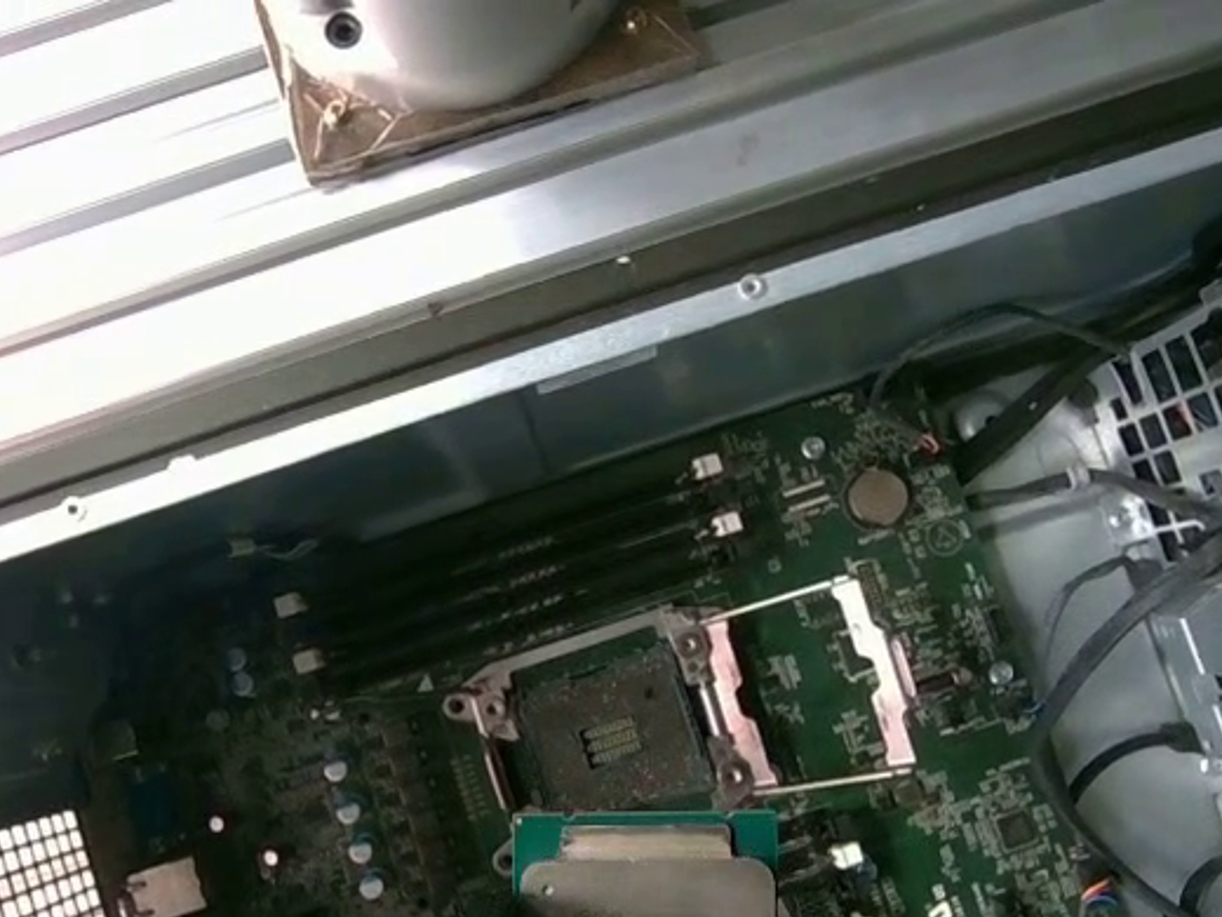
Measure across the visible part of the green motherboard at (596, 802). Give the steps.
True span: about 28.6 cm
Edges: (210, 906), (1030, 687)
Span in the image = sqrt((1030 - 210)^2 + (906 - 687)^2) = 849 px
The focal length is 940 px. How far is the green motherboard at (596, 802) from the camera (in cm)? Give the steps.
Depth = focal length * true span / span in the image = 940 * 28.6 / 849 = 31.7 cm
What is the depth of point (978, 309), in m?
0.284
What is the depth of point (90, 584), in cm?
26.1
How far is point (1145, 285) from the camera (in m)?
0.320
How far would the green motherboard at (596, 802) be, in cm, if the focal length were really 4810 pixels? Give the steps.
Depth = focal length * true span / span in the image = 4810 * 28.6 / 849 = 162.0 cm
